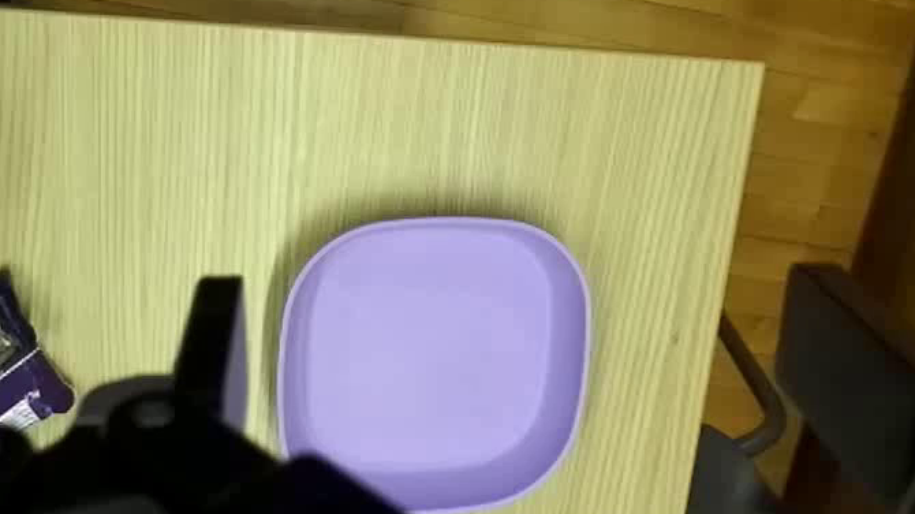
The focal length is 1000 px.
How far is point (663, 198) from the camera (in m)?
0.60
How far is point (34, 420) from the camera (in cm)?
56.1
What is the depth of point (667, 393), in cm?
64.0
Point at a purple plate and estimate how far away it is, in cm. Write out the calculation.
Pixel: (434, 327)
Opposite edges: (280, 353), (584, 375)
Size in the image = sqrt((584 - 280)**2 + (375 - 353)**2) = 305 px
Real size ~ 18.6 cm
Depth = focal length * real size / size in the image = 1000 * 18.6 / 305 = 61.0 cm
